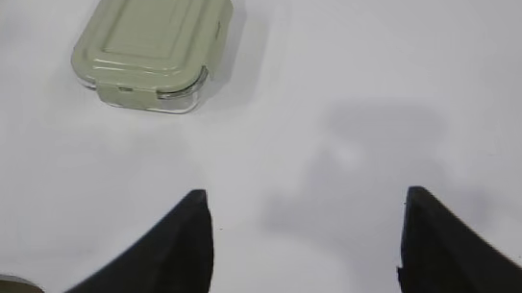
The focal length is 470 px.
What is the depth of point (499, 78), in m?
0.45
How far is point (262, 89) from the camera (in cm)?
42.7
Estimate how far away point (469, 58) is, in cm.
46.1
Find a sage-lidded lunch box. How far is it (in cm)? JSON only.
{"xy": [150, 45], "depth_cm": 37.1}
